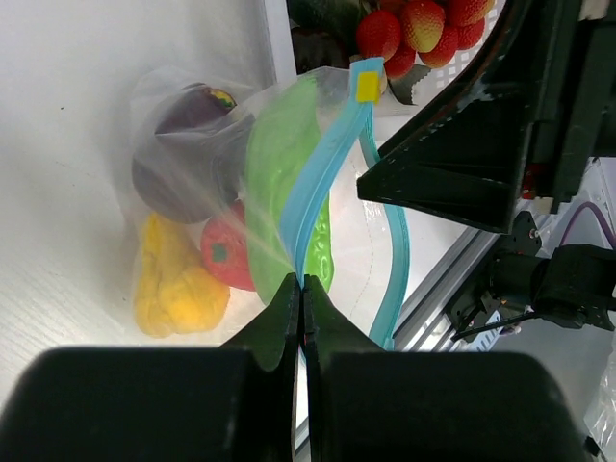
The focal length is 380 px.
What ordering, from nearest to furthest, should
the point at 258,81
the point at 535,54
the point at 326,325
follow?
the point at 326,325, the point at 535,54, the point at 258,81

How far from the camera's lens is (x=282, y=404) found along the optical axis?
0.164 ft

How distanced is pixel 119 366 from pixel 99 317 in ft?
0.959

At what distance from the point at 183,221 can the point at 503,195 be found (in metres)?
0.219

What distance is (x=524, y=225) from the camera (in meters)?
0.524

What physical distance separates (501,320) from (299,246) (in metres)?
0.473

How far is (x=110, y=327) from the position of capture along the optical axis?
11.28 inches

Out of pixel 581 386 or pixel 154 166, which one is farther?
pixel 581 386

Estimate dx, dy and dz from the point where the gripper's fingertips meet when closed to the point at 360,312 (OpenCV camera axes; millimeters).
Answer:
(57, 64, 253)

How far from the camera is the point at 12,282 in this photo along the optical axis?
0.254 metres

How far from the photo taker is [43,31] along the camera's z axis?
0.249 m

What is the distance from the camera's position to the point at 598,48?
13.0 centimetres

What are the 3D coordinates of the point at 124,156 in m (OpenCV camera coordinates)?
(-0.139, -0.059, 0.280)

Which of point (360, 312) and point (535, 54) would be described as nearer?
point (535, 54)

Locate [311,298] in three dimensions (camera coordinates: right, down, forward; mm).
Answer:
(1, 19, 112)

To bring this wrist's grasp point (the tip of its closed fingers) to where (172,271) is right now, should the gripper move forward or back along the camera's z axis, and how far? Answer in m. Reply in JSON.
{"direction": "forward", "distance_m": 0.138}

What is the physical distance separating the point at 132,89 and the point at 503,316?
0.514 meters

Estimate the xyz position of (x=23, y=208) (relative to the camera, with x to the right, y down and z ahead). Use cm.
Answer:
(-19.5, -1.8, 25.3)

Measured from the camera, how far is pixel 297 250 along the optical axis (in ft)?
0.444

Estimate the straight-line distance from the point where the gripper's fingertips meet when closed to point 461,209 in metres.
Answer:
0.093

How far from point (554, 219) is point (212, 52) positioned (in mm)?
548

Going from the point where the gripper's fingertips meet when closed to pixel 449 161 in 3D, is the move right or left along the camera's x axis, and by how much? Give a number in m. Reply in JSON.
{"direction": "right", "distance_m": 0.070}

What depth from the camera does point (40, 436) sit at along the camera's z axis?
29 mm

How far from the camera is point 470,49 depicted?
37.8 cm

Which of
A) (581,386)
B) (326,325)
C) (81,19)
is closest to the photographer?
(326,325)

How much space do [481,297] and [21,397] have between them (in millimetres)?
520

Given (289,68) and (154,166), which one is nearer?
(289,68)
